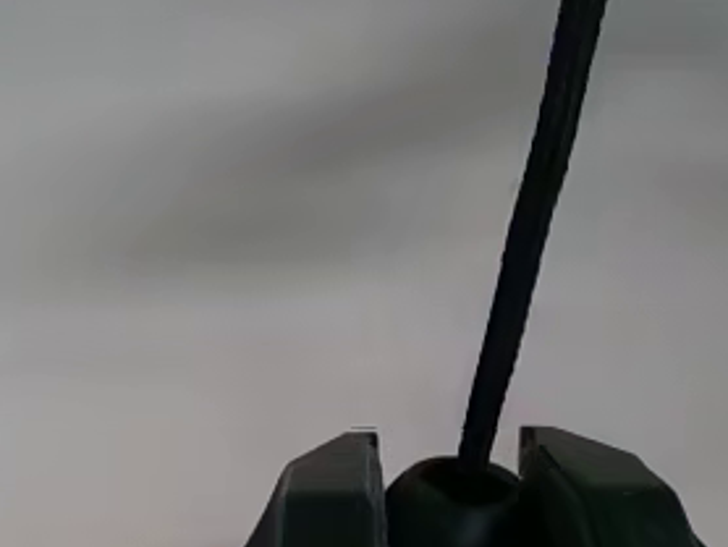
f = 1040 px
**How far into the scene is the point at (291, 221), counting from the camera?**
That's 21 cm.

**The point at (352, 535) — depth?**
About 8 cm from the camera.

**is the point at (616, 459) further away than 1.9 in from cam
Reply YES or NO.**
YES

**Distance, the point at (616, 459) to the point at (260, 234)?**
About 13 cm apart.

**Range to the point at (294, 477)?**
The depth is 9 cm.

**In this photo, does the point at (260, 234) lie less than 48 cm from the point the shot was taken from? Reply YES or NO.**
YES

